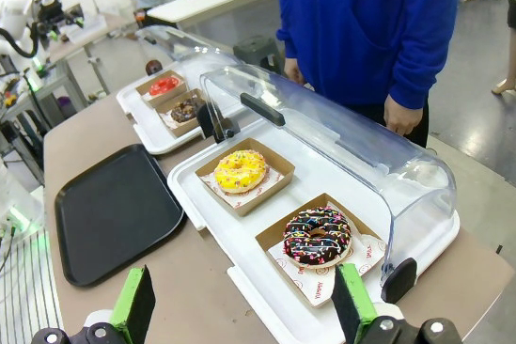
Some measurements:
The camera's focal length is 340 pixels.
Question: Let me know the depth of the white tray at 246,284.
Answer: 43.1 centimetres

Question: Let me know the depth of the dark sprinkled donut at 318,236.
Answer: 44.6 centimetres

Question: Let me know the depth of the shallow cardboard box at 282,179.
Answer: 55.3 centimetres

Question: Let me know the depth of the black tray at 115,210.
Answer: 64.2 centimetres

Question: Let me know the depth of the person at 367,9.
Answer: 58.5 centimetres

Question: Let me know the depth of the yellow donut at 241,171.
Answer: 58.3 centimetres

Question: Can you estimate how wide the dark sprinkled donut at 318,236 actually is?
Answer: 9.3 centimetres

